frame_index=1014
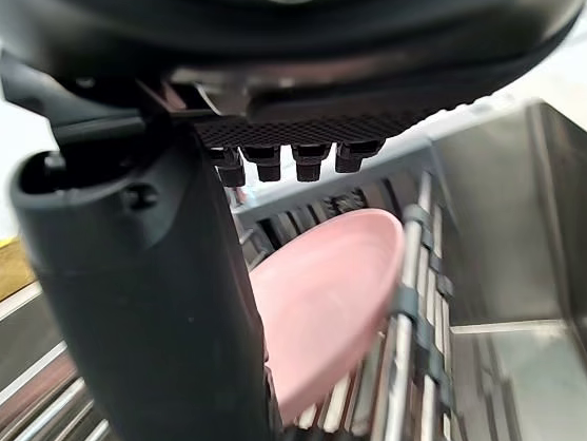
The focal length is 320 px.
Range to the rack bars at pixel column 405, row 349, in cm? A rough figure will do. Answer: 12
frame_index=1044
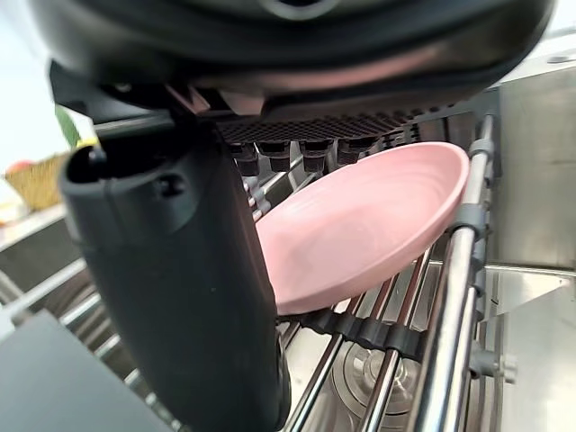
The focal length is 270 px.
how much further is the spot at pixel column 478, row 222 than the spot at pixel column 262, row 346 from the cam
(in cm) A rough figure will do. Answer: 4
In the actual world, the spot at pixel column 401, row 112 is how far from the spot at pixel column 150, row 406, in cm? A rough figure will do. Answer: 20
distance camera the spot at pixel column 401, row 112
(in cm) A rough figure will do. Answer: 6
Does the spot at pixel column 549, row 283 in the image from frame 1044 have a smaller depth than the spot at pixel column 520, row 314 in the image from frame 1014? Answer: Yes.
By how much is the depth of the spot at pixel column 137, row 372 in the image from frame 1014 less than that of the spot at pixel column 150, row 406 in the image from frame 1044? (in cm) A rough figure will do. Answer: 10
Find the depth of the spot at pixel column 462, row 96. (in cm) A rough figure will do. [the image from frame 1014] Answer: 6
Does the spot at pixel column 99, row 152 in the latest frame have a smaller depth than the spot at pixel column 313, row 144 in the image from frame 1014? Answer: Yes.
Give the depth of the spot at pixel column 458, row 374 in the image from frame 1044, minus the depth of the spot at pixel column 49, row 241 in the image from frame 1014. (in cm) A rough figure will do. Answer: 4
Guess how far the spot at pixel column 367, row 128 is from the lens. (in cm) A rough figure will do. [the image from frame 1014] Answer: 7
